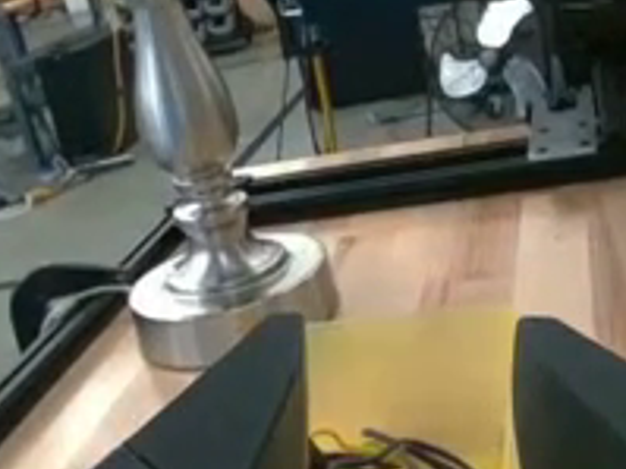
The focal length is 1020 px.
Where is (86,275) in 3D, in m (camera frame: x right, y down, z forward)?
(-0.125, 0.022, 0.564)

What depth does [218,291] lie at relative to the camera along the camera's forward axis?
1.530 feet

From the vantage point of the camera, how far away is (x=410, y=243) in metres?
0.507

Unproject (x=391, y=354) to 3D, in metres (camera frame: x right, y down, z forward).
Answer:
(0.028, 0.042, 0.364)

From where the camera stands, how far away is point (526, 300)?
1.426 feet

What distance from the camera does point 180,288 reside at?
477 millimetres

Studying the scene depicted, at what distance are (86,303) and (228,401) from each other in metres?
0.449

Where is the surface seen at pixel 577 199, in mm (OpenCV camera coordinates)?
(131, -18, 506)

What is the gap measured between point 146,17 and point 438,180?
0.184 m

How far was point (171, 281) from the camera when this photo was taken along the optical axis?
481mm

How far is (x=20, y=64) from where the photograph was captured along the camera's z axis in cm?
354.9

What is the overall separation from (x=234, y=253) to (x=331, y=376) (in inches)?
5.04

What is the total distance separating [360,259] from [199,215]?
0.275ft

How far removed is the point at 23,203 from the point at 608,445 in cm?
322.7

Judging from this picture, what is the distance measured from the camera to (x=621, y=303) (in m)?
0.415

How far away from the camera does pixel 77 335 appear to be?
50.0cm

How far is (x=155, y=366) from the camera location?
1.508 feet
